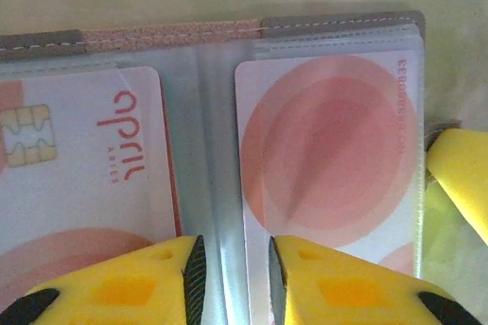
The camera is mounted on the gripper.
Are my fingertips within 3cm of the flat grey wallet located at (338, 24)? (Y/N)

N

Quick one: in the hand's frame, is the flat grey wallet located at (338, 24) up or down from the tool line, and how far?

4.3cm up

